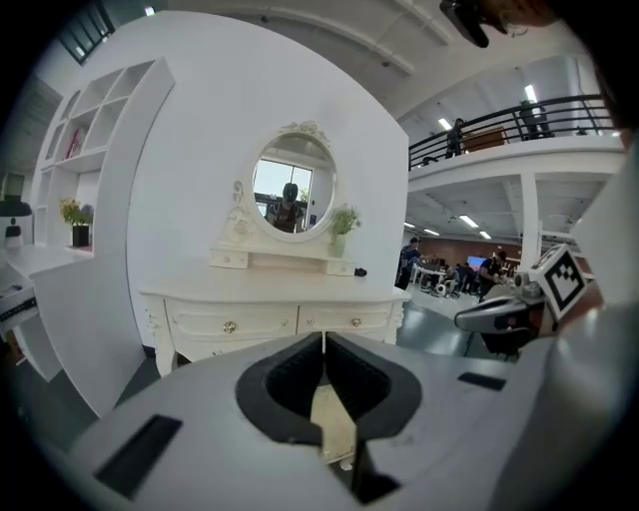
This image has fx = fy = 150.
Estimate the distance from the camera to the dressing table near <269, 320>. Use mm. A rough figure will do. Return JSON.
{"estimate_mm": 409}
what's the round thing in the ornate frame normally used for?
Seeing your own reflection
In this picture, how far from the camera is the surface at <336, 204> in mm? A rough figure will do. Return JSON.
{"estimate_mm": 831}
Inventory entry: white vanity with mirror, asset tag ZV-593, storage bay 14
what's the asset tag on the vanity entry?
The asset tag is ZV-593.
From the dressing table near <269, 320>, how far is the surface at <330, 226> in mm? A rough figure will do. Return JSON.
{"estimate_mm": 590}
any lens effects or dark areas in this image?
It has strong wide-angle distortion, with dark corners around a rounded view.
distance camera the surface at <235, 163>
Use mm. A rough figure will do. Return JSON.
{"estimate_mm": 615}
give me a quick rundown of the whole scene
A gripper points at a white vanity with an oval mirror and a small plant, set against a white wall. White shelving stands on the left, and on the right there's a big open indoor space with people and a railed upper level. Another device with a black and white square marker is at the right edge.
